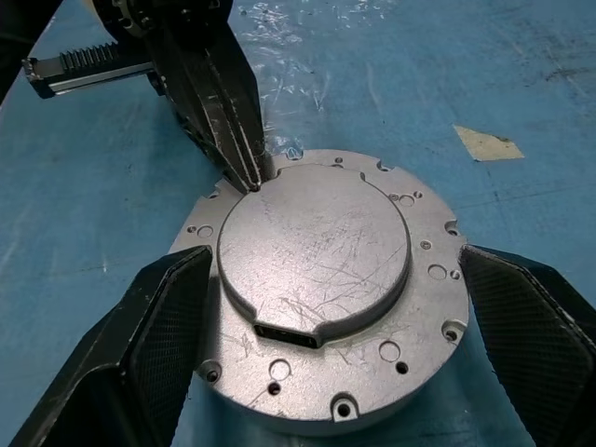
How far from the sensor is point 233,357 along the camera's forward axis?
8.7 centimetres

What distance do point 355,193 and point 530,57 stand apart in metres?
0.21

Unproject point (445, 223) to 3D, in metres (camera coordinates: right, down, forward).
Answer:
(0.044, -0.001, 0.108)

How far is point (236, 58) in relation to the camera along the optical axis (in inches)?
5.21

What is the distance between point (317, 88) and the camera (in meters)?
0.22

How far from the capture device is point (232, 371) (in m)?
0.09

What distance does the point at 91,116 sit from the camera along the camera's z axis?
230 millimetres

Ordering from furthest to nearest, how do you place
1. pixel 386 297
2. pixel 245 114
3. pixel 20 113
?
pixel 20 113, pixel 245 114, pixel 386 297

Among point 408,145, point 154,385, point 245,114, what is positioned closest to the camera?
point 154,385

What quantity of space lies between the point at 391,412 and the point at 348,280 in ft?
0.10

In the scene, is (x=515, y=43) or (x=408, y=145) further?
(x=515, y=43)

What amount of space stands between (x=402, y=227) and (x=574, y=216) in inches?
4.20

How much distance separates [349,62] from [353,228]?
0.577 feet

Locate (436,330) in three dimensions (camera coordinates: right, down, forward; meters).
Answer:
(0.034, 0.025, 0.087)

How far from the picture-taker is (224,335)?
90 millimetres

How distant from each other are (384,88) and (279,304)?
17.6 cm

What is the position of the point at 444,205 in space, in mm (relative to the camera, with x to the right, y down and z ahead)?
(46, -7, 112)

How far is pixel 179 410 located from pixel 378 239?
2.45 inches

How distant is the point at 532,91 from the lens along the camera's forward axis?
214mm

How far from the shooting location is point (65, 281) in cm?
15.7

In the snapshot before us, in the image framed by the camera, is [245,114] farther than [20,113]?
No

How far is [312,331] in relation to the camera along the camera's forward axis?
83mm

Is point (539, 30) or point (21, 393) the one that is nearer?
point (21, 393)
